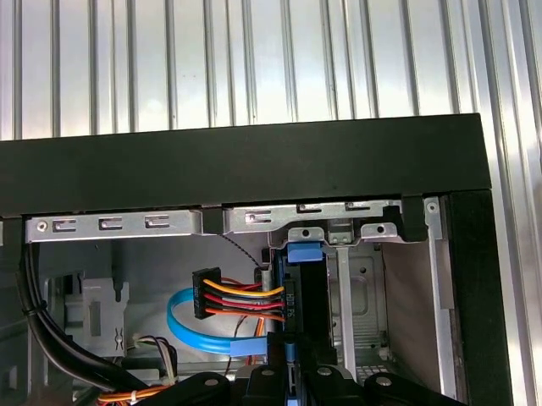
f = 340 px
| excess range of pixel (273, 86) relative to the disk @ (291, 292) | 17.5 centimeters |
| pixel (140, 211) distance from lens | 15.3 centimeters |
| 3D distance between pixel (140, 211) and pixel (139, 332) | 21.2 centimeters |
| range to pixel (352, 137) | 14.9 centimeters |
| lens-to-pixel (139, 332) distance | 31.7 centimeters |
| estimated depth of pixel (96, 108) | 34.0 centimeters |
